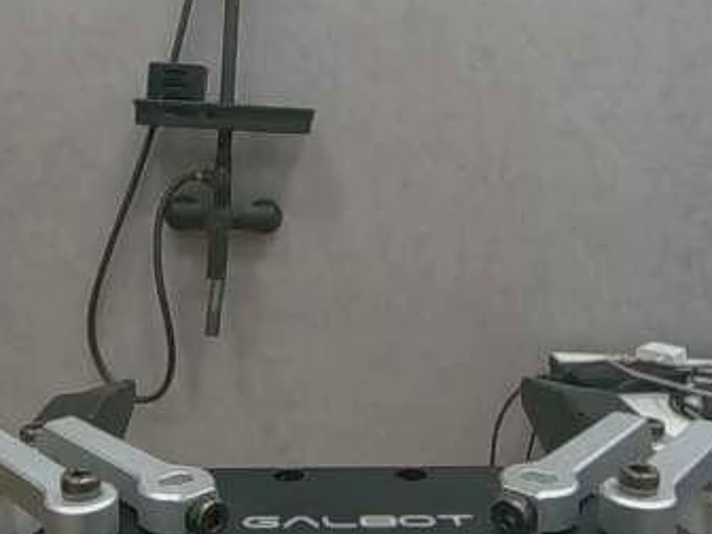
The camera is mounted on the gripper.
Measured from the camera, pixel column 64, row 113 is 1.3 meters away.
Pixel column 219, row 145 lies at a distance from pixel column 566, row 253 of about 0.6 meters.
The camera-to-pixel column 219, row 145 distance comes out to 1.3 meters.
